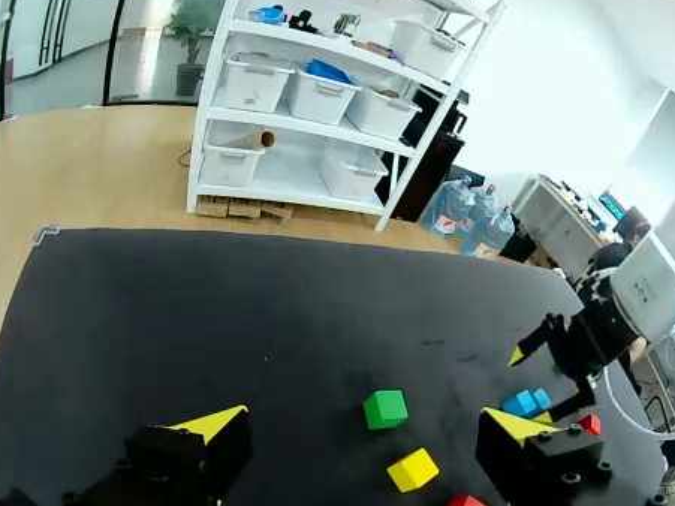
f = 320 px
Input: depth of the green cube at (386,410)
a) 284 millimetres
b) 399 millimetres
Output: a)
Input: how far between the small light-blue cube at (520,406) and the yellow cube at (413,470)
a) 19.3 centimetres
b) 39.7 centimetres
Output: a)
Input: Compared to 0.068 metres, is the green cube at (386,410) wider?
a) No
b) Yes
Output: a)
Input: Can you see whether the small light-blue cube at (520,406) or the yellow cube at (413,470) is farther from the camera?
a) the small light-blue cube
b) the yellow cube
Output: a)
